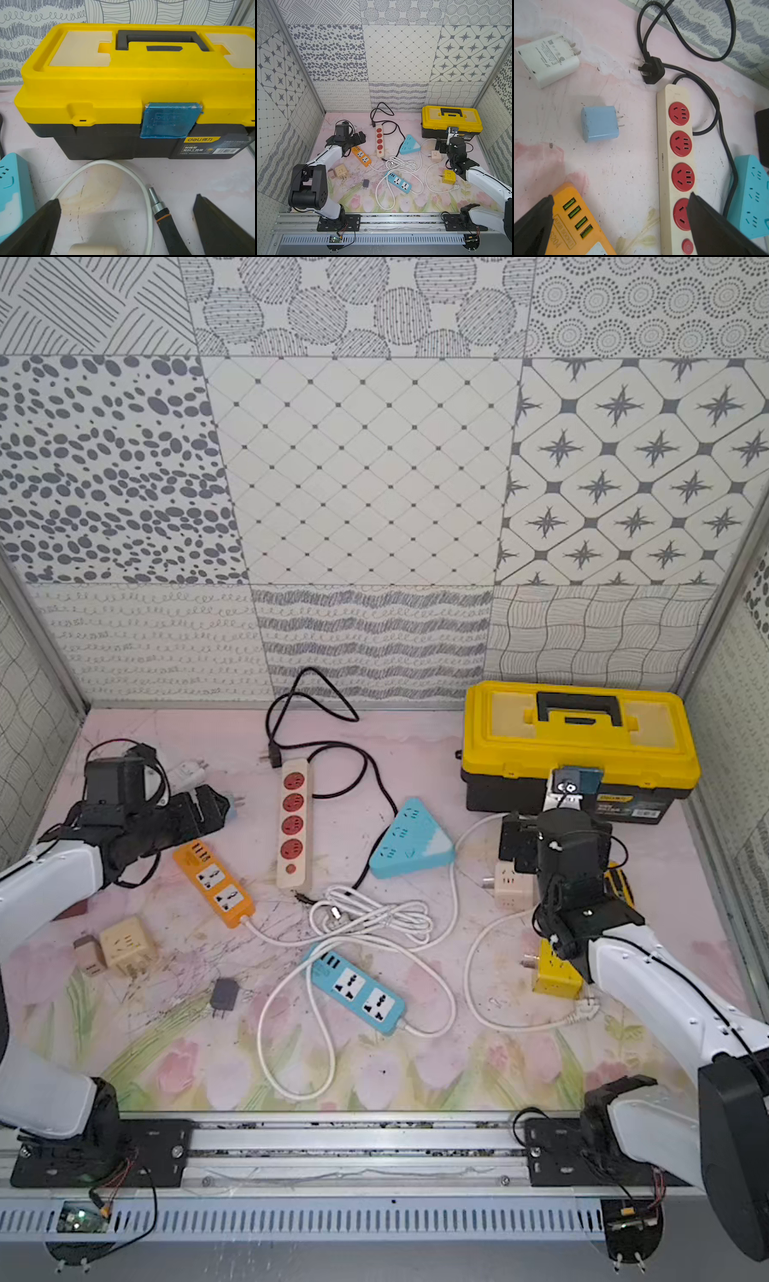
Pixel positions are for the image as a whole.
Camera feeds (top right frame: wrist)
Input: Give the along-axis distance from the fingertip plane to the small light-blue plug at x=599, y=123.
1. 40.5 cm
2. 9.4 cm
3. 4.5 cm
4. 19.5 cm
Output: 2.
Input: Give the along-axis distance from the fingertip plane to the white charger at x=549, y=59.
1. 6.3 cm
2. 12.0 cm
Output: 2.
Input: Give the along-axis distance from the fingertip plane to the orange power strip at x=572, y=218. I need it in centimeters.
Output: 2.2 cm
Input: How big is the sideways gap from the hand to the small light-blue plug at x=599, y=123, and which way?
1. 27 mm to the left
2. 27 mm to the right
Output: 1.
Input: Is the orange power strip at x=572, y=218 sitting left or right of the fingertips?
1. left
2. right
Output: 1.
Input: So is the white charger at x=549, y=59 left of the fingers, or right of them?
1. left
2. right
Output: 1.
